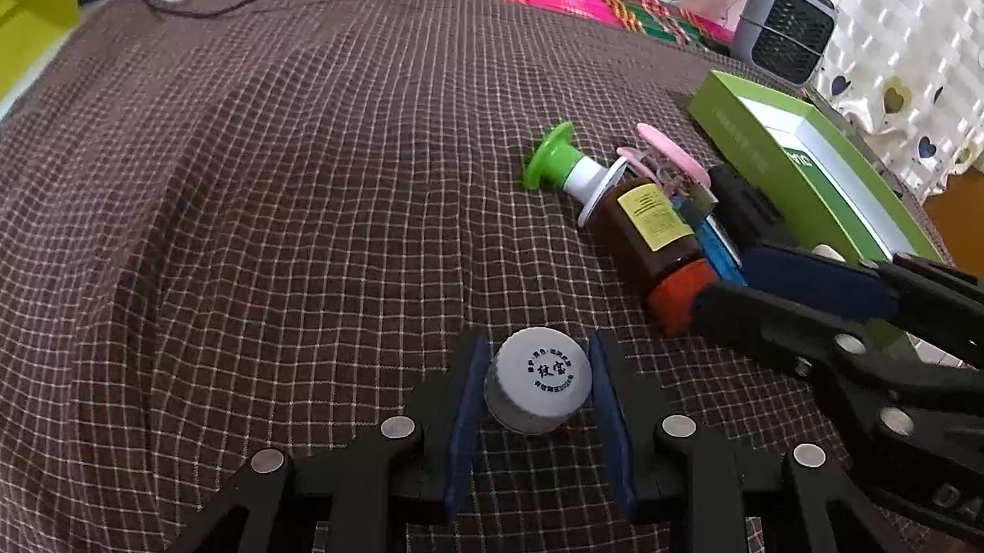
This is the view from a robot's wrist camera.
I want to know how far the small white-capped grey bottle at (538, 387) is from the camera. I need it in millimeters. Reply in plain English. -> I'd say 107 mm.
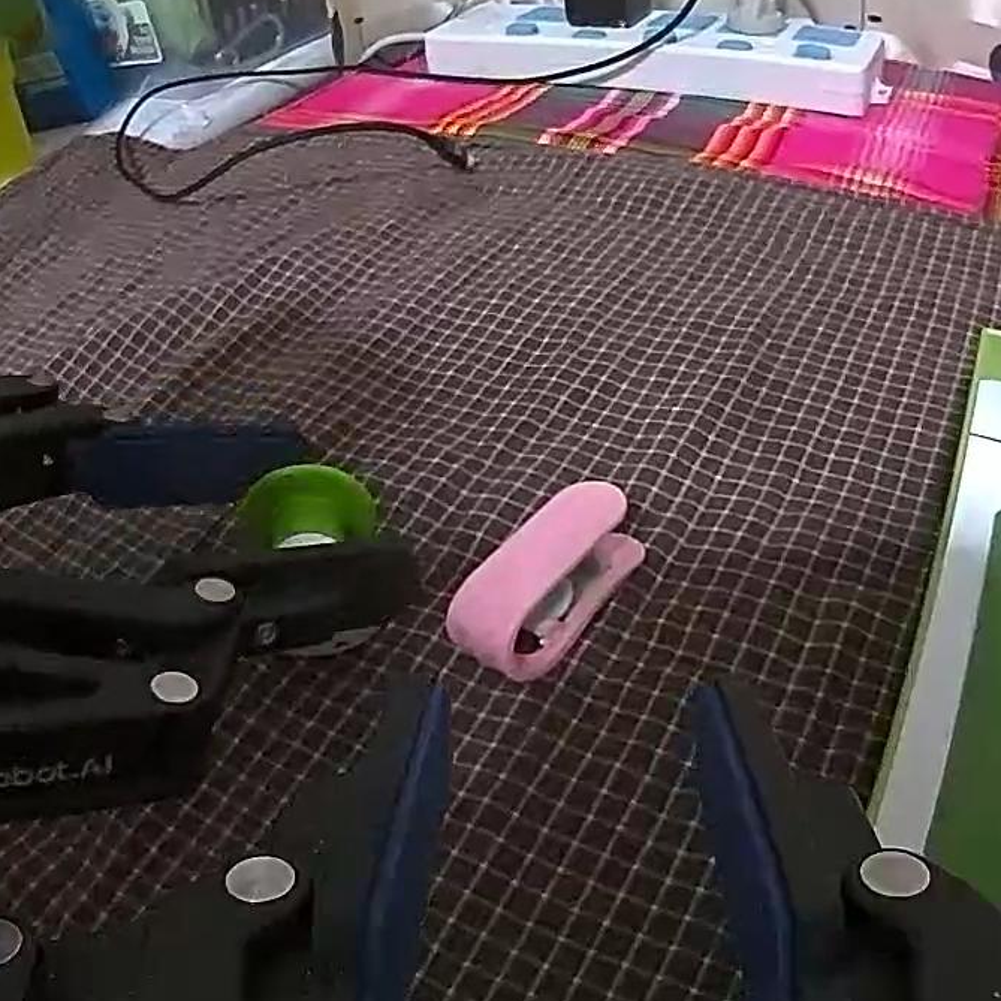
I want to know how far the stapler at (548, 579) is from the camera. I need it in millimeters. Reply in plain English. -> I'd say 188 mm.
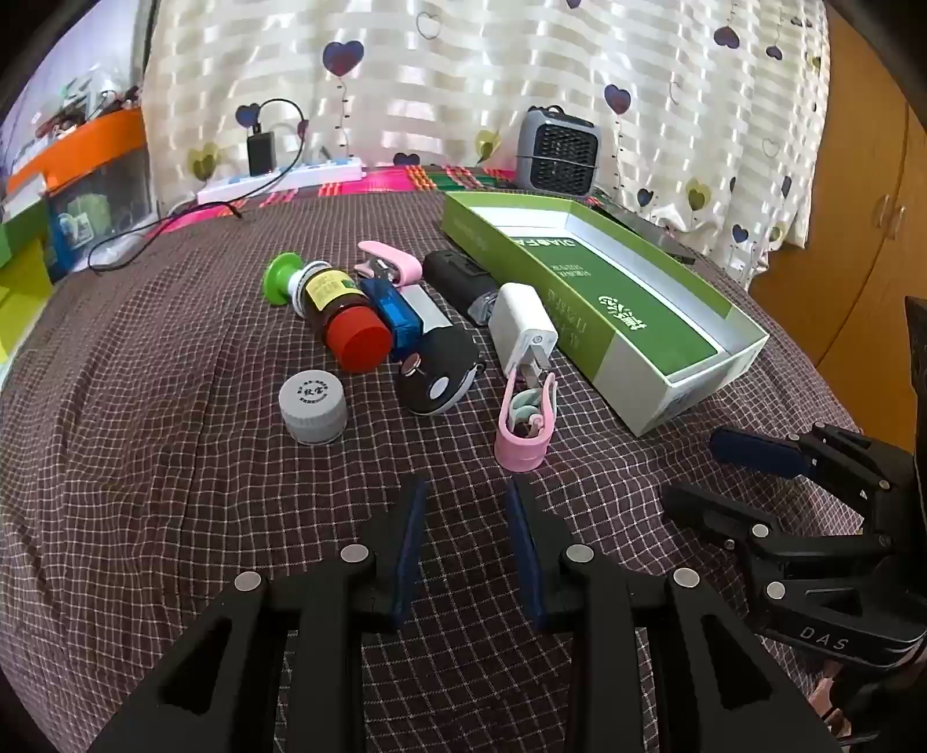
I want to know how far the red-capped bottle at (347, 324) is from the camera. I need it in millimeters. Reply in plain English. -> I'd say 150 mm.
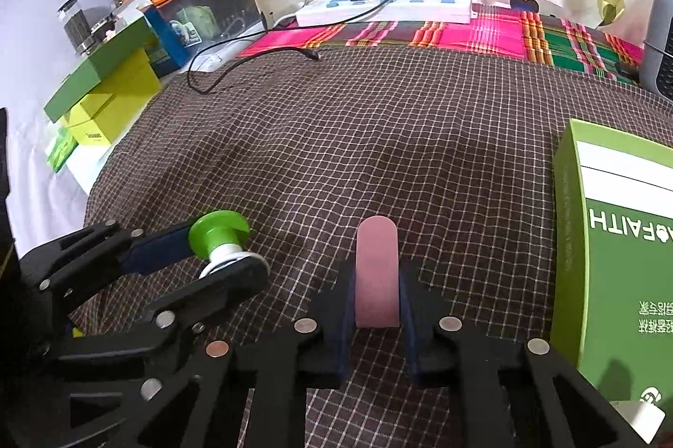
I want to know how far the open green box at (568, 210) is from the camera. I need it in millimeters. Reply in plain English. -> I'd say 115 mm.
